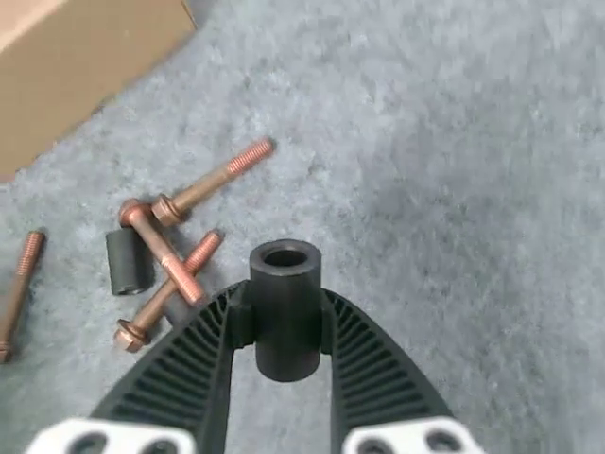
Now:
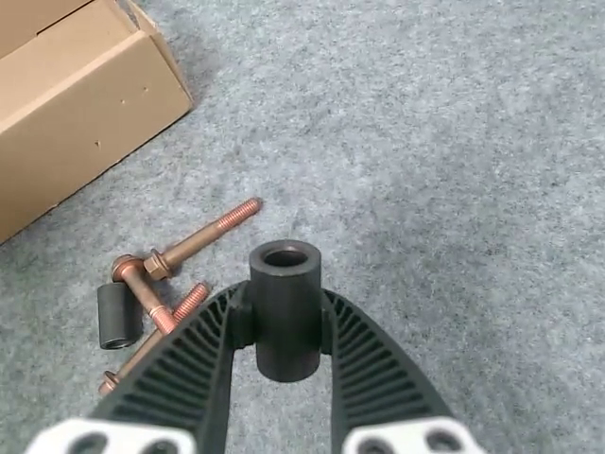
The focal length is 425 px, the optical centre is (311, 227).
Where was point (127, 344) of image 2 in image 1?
[139, 291]
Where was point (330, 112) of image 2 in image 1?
[350, 38]
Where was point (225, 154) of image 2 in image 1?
[233, 86]
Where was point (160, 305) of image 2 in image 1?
[171, 253]
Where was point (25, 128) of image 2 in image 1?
[13, 59]
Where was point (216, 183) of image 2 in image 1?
[225, 119]
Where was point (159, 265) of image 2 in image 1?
[168, 211]
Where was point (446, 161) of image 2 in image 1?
[477, 99]
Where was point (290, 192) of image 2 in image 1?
[305, 131]
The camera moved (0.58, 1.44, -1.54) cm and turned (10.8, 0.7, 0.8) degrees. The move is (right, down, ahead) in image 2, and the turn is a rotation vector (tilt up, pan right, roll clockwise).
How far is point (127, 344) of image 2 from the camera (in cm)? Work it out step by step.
Match in image 1: (139, 291)
Lens distortion: small
Without the rotation = (139, 291) rotated by (-10.8, -0.7, -0.8) degrees = (126, 380)
Parallax in y = 380 - 344 = 36 px
Pixels from centre = 380 - 227 = 153 px
Depth = (focal length · move down - pixels from centre · move ahead) / parallax = (425 · 1.44 - 153 · (-1.54)) / 36 = (612 - (-235.62)) / 36 = 847.62 / 36 = 23.5 cm
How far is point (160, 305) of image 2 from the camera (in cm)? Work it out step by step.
Match in image 1: (171, 253)
Lens distortion: small
Without the rotation = (171, 253) rotated by (-10.8, -0.7, -0.8) degrees = (162, 338)
Parallax in y = 338 - 305 = 33 px
Pixels from centre = 338 - 227 = 111 px
Depth = (focal length · move down - pixels from centre · move ahead) / parallax = (425 · 1.44 - 111 · (-1.54)) / 33 = (612 - (-170.94)) / 33 = 782.94 / 33 = 23.7 cm
